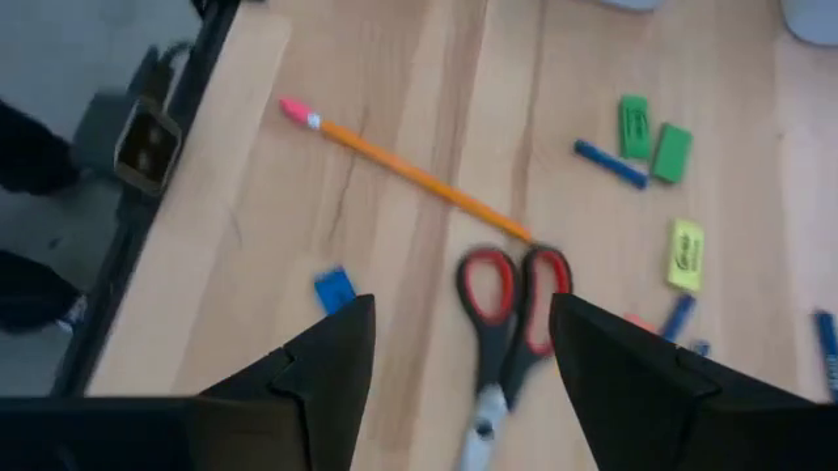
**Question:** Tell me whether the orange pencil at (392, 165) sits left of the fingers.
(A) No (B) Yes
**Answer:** (B) Yes

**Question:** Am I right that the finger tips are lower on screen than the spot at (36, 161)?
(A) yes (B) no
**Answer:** (A) yes

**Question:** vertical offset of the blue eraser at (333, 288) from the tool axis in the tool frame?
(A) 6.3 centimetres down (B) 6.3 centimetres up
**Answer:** (A) 6.3 centimetres down

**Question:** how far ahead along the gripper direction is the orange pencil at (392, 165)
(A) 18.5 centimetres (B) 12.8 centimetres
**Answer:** (A) 18.5 centimetres

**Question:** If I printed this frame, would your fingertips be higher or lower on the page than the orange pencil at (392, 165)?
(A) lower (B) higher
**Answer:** (A) lower

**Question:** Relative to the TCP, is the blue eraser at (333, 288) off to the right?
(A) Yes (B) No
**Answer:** (B) No

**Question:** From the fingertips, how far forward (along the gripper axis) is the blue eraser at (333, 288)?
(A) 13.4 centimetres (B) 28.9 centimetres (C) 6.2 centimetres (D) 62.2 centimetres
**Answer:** (A) 13.4 centimetres

